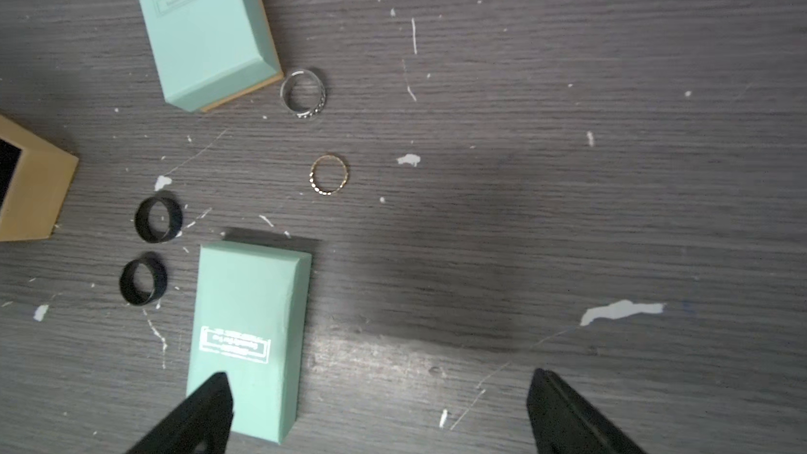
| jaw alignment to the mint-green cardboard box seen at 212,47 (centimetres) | left: 8.1 / up: 8.0 |
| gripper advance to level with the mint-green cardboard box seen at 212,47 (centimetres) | 9.6 |
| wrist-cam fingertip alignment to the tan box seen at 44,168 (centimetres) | left: 19.2 / up: 2.3 |
